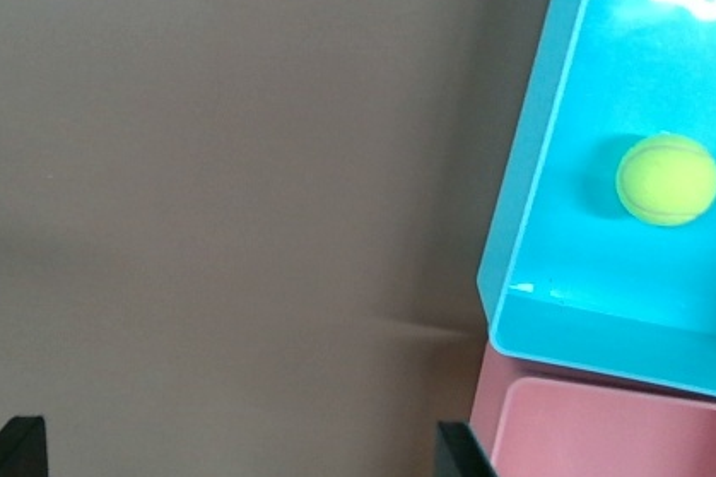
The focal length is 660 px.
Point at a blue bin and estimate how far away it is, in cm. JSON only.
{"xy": [689, 23], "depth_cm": 48.9}
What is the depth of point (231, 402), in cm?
58.4
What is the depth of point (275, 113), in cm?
52.3
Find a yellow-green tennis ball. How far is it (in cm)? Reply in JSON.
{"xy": [667, 176], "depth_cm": 45.7}
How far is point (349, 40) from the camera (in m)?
0.507
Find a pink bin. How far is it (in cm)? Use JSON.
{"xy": [651, 467], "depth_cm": 56.9}
